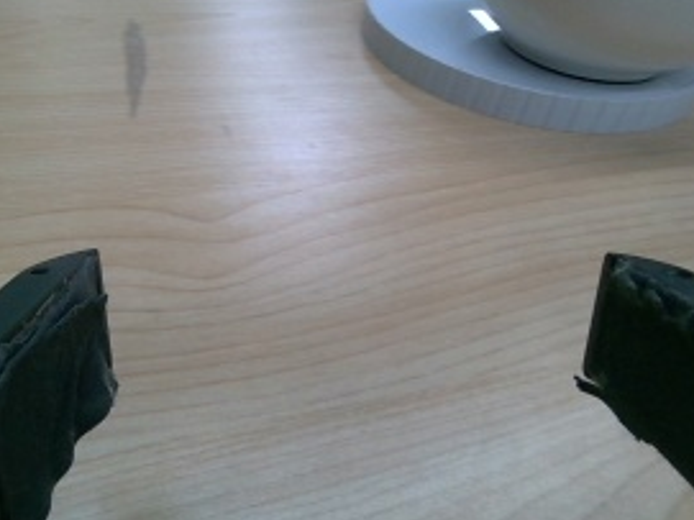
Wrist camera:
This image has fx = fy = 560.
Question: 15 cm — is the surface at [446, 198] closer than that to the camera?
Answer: no

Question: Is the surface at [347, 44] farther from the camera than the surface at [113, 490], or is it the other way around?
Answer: The surface at [347, 44] sits farther back.

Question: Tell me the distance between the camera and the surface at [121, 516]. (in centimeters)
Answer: The camera is 10.3 cm from the surface at [121, 516].

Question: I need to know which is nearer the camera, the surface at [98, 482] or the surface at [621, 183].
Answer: The surface at [98, 482] is nearer.

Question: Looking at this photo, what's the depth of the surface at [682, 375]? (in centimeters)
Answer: It's roughly 7.7 cm from the lens.

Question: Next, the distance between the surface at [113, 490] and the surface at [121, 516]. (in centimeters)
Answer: Approximately 0.6 cm.

